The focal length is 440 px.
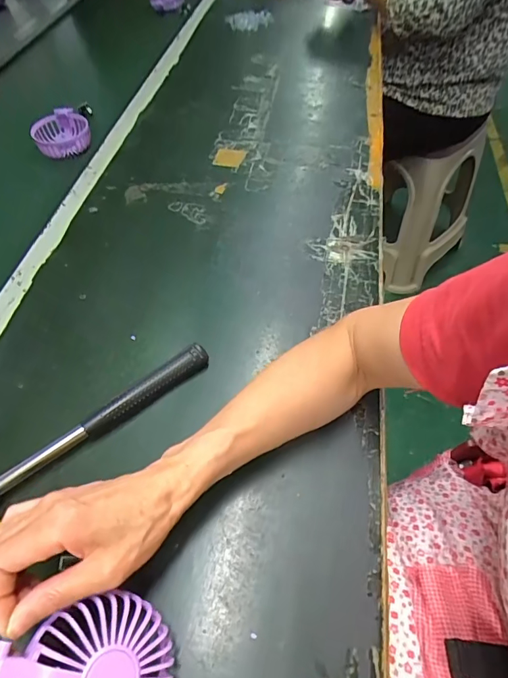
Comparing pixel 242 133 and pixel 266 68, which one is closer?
pixel 242 133

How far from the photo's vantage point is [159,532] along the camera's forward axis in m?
0.288

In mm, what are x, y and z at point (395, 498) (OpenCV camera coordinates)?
(143, 161, 441)

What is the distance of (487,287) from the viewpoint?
237 millimetres

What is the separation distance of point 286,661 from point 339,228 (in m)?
0.462

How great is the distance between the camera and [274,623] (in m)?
0.312

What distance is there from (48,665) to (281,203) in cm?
53.4

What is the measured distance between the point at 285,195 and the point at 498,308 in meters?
0.430

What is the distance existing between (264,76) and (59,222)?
0.516m

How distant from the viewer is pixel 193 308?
48.1 centimetres

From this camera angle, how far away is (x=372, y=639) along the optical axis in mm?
305

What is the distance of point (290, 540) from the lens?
1.136 ft

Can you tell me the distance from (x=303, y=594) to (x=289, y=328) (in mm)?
251

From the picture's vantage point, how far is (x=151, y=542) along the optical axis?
283 mm

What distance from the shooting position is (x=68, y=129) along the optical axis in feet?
2.427

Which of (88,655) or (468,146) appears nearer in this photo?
(88,655)

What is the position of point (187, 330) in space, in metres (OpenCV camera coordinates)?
(-0.070, -0.009, 0.464)

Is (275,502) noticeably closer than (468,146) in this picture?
Yes

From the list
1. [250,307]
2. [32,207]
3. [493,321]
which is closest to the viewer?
[493,321]

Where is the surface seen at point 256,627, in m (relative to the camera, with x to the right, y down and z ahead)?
(0.002, 0.205, 0.310)

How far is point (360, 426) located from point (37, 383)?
31.5 centimetres

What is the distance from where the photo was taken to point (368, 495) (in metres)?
0.366

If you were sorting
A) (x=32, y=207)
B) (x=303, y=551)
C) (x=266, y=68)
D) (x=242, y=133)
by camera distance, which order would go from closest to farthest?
(x=303, y=551), (x=242, y=133), (x=266, y=68), (x=32, y=207)
